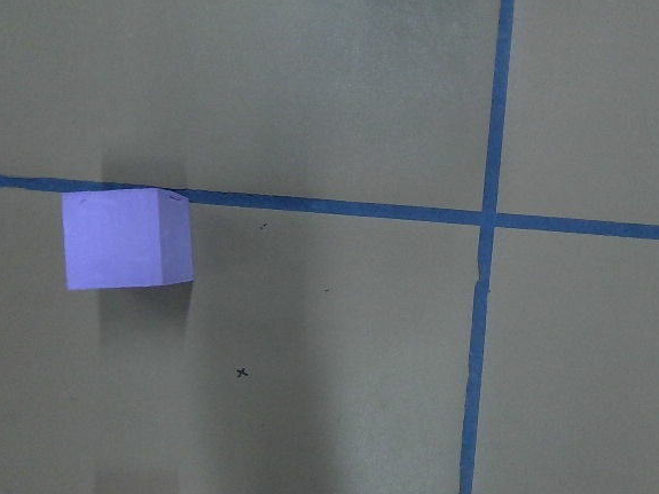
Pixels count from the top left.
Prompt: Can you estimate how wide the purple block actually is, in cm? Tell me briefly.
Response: 7.8 cm

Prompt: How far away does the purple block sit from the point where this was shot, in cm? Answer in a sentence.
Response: That's 32.4 cm.

